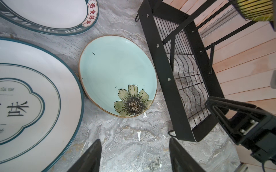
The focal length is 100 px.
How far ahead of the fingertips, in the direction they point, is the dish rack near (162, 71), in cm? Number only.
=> 20
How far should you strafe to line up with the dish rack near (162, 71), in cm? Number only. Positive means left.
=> -8
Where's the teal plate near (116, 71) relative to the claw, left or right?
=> left
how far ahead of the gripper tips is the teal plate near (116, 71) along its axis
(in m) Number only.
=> 0.18
